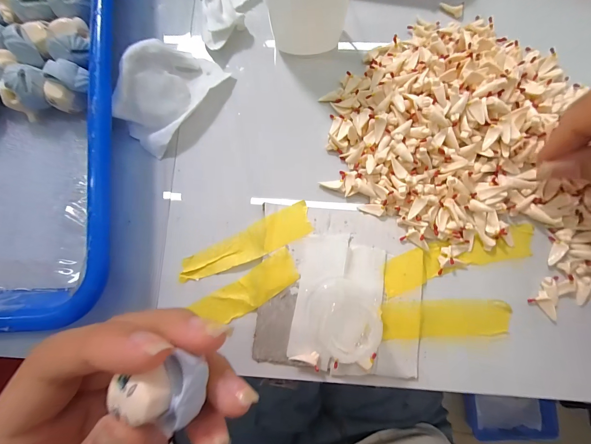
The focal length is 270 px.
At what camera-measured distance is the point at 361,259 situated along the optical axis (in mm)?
153

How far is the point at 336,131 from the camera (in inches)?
6.51

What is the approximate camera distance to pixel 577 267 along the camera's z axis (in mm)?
155

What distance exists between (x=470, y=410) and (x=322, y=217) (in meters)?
1.01

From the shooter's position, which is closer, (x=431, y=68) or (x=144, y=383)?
(x=144, y=383)

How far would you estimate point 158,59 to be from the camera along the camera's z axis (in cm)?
16.3

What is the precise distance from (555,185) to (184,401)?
215 millimetres

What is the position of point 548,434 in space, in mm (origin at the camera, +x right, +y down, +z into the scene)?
(723, 606, 767)

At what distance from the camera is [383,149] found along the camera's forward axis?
15.7 cm

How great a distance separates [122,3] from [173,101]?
84 millimetres

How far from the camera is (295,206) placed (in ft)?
0.53

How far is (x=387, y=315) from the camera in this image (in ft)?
0.49

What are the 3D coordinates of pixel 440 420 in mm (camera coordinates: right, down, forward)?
(177, 241, 326)

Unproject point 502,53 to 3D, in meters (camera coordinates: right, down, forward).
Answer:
(0.126, -0.103, 0.164)

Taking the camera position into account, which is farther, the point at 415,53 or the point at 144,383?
the point at 415,53

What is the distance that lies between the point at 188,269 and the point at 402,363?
13.3 centimetres

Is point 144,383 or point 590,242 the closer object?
point 144,383

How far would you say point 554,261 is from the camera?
0.15m

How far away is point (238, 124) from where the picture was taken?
0.17 meters

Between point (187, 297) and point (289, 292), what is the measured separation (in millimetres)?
60

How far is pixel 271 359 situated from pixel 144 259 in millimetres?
93
